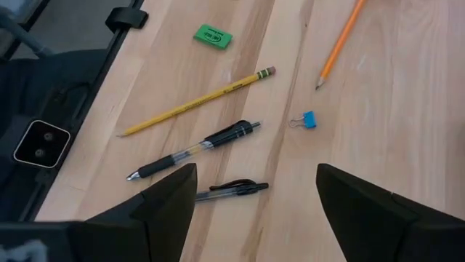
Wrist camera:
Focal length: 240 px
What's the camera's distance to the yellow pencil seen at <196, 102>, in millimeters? 255
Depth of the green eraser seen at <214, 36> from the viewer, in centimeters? 28.0
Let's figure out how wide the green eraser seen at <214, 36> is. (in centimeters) 2.3
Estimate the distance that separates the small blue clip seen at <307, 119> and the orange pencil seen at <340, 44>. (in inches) 3.7
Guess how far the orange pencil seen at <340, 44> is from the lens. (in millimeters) 251
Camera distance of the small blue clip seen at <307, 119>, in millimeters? 230
